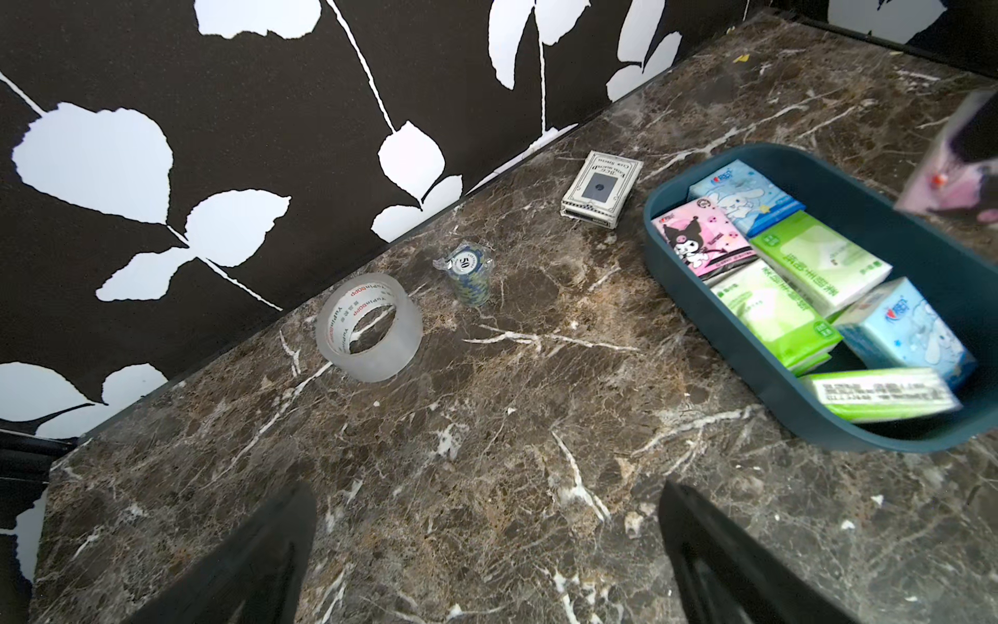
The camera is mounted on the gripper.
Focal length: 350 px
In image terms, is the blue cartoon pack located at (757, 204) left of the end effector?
No

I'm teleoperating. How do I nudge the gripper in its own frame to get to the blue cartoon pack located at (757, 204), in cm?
Right 23.1 cm, then up 2.2 cm, then forward 24.3 cm

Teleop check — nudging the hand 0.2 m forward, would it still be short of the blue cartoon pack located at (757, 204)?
Yes

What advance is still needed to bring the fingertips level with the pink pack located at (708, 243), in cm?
22.1 cm

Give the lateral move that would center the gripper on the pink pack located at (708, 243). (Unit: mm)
Right 184 mm

